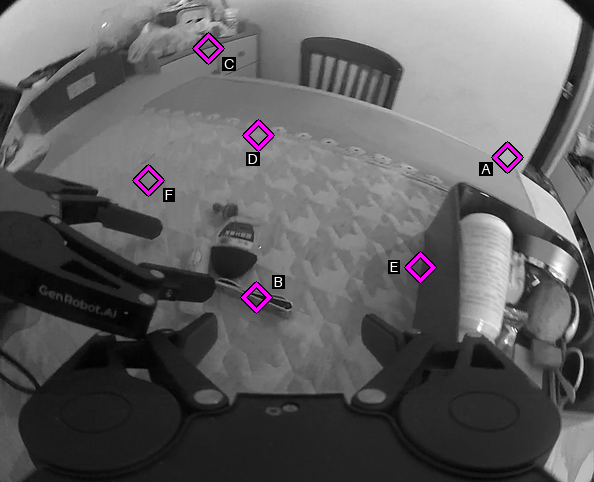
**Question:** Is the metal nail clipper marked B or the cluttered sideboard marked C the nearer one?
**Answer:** The metal nail clipper.

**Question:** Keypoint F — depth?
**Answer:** 27.2cm.

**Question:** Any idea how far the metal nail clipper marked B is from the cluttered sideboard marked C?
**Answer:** 89.4cm.

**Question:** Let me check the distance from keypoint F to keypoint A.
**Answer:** 131.9cm.

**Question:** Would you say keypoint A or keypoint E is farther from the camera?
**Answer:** Keypoint A.

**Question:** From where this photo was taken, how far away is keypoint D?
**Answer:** 33.2cm.

